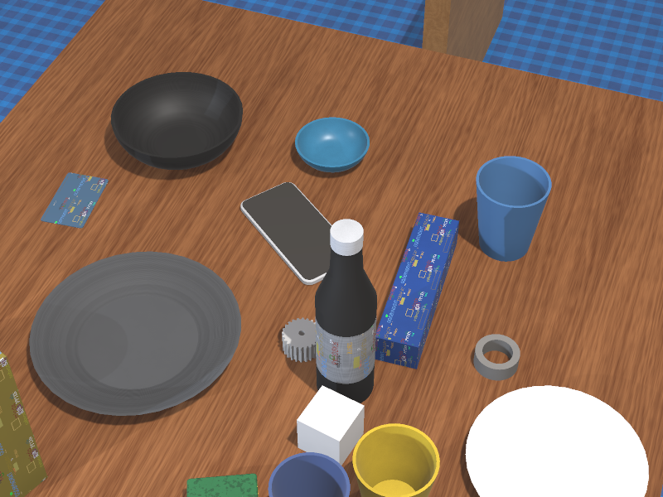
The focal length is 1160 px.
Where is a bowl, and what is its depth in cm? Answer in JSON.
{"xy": [332, 144], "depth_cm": 146.2}
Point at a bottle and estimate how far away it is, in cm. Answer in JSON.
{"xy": [346, 317], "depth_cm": 109.0}
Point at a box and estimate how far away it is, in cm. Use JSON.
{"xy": [416, 291], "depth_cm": 124.9}
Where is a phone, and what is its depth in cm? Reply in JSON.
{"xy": [292, 229], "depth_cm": 135.4}
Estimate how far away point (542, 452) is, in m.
1.150
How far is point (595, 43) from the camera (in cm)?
282.9
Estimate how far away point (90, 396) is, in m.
1.185
